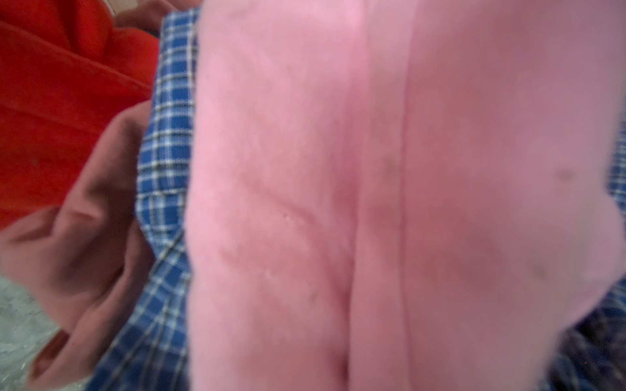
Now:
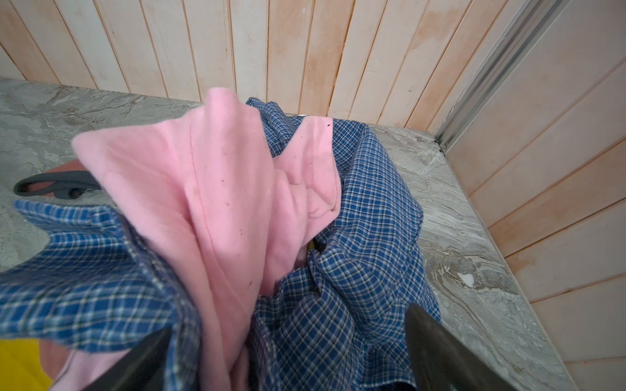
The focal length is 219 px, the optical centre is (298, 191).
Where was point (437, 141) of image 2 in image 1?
out of view
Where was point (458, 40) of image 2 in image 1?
out of view
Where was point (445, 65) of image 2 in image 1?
out of view
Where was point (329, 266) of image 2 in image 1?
moved
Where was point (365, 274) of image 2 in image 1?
out of view
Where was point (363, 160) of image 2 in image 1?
out of view
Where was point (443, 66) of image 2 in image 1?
out of view
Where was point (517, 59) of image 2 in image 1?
out of view
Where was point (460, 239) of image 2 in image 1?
out of view
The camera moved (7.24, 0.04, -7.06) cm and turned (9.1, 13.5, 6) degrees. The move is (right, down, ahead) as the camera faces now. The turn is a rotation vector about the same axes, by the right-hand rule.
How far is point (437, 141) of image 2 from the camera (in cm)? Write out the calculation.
Match in image 1: out of view, so can't triangulate
Depth by eye ≈ 51.5 cm
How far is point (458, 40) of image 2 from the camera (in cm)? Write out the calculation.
Match in image 1: out of view, so can't triangulate
Depth by eye ≈ 39.0 cm
